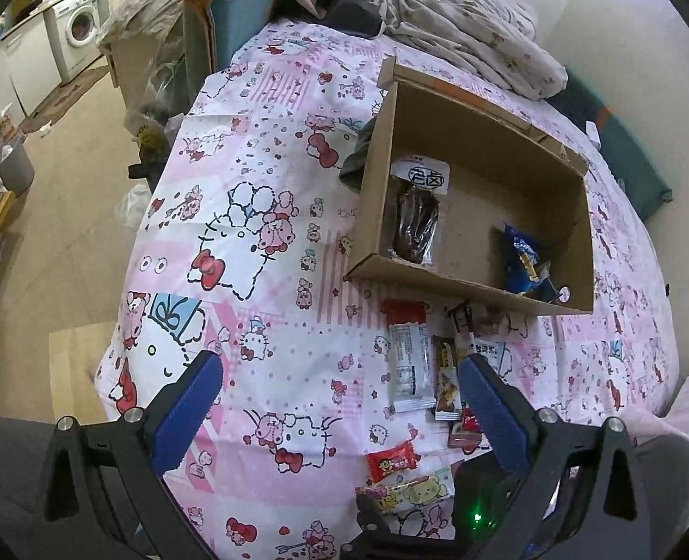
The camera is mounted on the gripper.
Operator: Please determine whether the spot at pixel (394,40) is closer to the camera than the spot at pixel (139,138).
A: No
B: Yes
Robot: A: No
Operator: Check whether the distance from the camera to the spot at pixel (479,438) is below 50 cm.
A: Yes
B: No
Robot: A: Yes
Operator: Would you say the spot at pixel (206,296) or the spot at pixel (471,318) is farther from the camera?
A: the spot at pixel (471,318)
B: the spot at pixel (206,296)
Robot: A: the spot at pixel (471,318)
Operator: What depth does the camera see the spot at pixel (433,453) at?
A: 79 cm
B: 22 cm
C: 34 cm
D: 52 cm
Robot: B: 22 cm
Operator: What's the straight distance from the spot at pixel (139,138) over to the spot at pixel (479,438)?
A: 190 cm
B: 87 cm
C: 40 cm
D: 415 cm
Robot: B: 87 cm
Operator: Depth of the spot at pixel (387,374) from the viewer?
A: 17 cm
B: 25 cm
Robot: B: 25 cm
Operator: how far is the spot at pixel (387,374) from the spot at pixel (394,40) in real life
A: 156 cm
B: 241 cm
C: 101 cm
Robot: C: 101 cm
